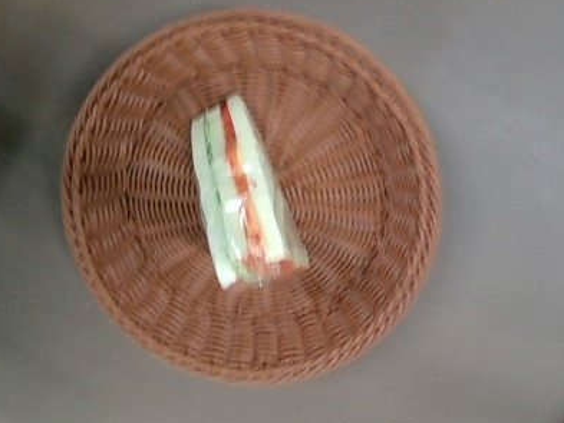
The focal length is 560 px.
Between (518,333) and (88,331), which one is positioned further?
(88,331)

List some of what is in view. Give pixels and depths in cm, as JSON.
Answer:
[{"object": "sandwich", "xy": [244, 197], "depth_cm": 38.3}, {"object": "basket", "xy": [362, 283], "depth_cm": 47.0}]

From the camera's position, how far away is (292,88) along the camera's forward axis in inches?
17.65

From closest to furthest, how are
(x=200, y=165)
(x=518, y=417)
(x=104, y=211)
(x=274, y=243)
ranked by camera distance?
1. (x=274, y=243)
2. (x=200, y=165)
3. (x=104, y=211)
4. (x=518, y=417)

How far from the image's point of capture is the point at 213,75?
0.447m

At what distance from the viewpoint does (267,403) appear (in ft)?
1.715

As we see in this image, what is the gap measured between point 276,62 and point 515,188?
22.6cm

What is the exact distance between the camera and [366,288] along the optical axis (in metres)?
0.466

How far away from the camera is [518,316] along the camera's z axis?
0.485 meters

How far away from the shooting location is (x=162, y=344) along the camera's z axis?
0.465m

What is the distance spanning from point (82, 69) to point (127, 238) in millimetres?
146

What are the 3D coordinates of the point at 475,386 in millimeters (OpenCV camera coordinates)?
(179, 162, 502)

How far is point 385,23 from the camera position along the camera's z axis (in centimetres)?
44.5

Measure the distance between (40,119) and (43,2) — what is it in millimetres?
96

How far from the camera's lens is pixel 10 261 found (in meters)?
0.515

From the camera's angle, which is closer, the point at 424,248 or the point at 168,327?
the point at 424,248

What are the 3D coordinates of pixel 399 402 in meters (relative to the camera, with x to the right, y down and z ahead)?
(0.110, 0.178, 0.512)
